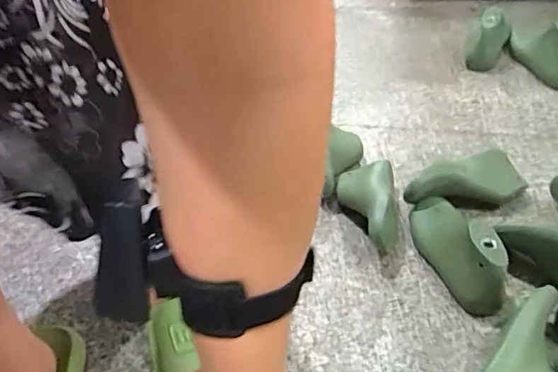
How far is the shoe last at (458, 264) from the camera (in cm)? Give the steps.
Endpoints: (419, 202), (500, 309)
Actual size ~ 15.9 cm
Apparent size = sqrt((500 - 419)**2 + (309 - 202)**2) = 134 px
Focal length ~ 530 px
Distance from the camera = focal length * actual size / apparent size = 530 * 15.9 / 134 = 62.9 cm
